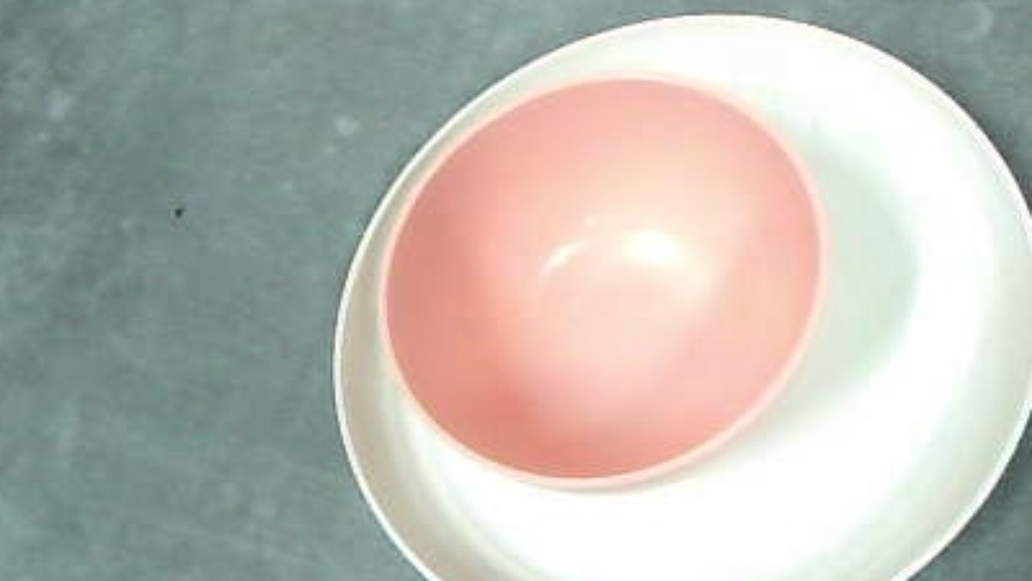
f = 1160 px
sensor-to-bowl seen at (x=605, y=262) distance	36.7 centimetres
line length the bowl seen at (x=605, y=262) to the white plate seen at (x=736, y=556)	10.5 centimetres
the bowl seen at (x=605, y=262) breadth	11.7 centimetres
